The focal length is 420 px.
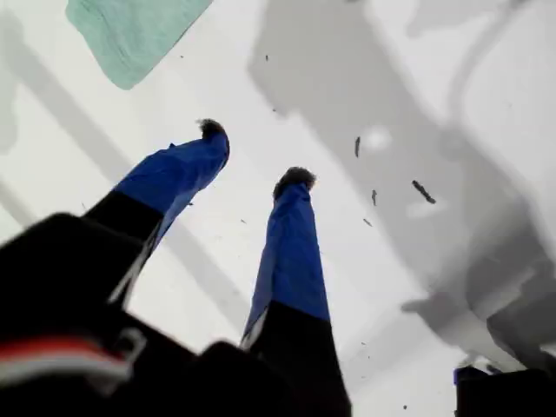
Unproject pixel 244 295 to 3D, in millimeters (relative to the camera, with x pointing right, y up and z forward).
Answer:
(-22, -63, 308)

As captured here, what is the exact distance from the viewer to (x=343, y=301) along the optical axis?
0.27 m

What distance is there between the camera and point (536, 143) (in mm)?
171

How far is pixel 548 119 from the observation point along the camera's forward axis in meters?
0.16

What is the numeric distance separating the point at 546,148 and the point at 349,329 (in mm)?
159

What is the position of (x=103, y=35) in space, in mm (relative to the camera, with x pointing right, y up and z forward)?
(-97, 98, 243)

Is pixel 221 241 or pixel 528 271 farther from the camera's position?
pixel 221 241

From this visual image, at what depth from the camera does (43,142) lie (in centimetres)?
32.4

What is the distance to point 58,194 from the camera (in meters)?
0.35

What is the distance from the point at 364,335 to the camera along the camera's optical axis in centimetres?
27.4

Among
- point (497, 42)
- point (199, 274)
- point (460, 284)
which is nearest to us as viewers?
point (497, 42)

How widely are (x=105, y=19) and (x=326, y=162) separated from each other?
145mm

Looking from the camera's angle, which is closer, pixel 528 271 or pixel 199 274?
pixel 528 271

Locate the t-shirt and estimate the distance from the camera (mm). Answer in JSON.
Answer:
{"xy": [130, 30], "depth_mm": 232}

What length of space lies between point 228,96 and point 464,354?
195mm

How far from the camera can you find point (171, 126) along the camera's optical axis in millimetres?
256

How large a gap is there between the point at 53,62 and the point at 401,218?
0.771ft

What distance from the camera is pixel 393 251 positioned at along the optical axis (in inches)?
9.01
